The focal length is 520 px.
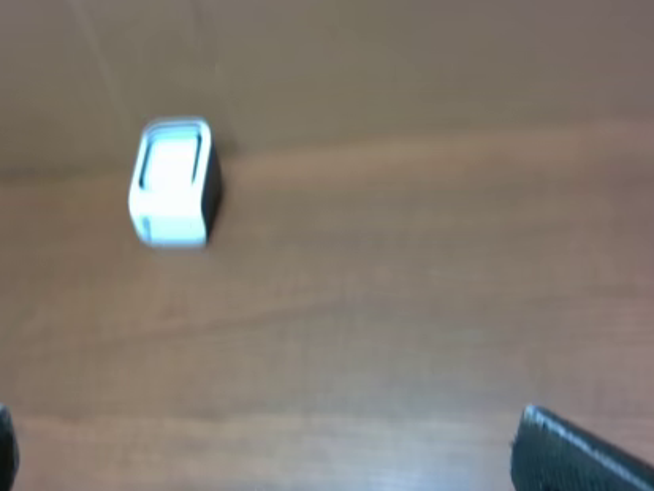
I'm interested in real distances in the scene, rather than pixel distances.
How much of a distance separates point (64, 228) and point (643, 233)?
0.656 metres

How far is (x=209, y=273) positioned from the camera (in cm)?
55.9

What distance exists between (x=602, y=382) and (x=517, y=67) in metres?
0.353

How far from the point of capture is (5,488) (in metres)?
0.085

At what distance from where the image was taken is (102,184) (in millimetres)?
691

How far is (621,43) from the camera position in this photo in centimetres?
58.7

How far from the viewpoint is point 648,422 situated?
1.356 ft

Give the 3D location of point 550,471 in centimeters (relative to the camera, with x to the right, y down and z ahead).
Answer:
(3.6, 3.7, 8.8)

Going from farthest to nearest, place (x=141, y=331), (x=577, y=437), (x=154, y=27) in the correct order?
(x=154, y=27)
(x=141, y=331)
(x=577, y=437)

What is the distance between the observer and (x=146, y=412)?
455mm

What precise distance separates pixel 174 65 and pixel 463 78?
0.342m

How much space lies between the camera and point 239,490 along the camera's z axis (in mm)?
404

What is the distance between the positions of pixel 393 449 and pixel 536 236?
0.263m

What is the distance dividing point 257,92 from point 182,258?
0.228 m

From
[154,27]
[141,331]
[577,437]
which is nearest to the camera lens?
[577,437]

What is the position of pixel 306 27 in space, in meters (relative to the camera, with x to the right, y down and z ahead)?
(-0.024, -0.243, 0.574)

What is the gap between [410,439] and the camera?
42.0 centimetres

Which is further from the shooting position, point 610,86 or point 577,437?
point 610,86

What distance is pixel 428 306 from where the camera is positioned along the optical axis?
50.2cm

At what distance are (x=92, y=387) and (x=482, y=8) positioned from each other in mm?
555

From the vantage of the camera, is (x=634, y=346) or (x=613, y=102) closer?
(x=634, y=346)

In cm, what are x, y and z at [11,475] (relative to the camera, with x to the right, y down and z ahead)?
(-5.9, 4.3, 8.8)

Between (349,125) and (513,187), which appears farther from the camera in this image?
(349,125)
